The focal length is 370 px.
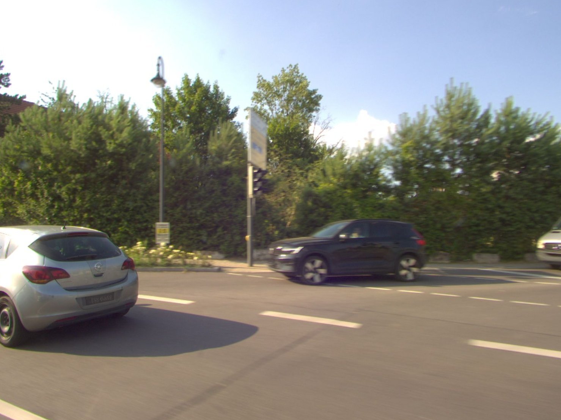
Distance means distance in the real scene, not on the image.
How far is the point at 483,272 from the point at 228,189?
9533 mm

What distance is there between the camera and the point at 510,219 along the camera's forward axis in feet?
53.8

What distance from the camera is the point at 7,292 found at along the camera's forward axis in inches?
169

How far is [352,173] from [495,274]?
19.6 ft

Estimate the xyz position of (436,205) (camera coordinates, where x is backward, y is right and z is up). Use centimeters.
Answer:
(-1564, 631, 17)

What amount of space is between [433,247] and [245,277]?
8850 mm

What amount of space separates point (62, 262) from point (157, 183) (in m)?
10.7

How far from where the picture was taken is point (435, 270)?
13.3 metres

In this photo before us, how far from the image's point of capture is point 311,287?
887 cm

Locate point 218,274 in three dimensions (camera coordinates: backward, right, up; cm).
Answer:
(-1102, -187, -187)

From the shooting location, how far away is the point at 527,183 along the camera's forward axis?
53.8ft

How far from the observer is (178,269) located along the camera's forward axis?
37.6 ft

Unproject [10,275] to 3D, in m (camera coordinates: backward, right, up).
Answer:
(-4.33, -3.31, -0.77)

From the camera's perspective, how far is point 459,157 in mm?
15881

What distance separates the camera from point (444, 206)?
1582 cm

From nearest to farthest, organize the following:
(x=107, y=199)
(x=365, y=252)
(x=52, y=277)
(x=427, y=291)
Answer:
1. (x=52, y=277)
2. (x=427, y=291)
3. (x=365, y=252)
4. (x=107, y=199)

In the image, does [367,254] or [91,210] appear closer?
[367,254]

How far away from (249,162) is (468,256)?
1007 centimetres

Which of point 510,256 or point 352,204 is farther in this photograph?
point 510,256

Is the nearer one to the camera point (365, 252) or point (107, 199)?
point (365, 252)

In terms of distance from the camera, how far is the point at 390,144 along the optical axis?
16017 millimetres

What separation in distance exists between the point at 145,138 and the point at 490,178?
14.3 m

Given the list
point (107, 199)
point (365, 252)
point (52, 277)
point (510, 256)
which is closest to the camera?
point (52, 277)
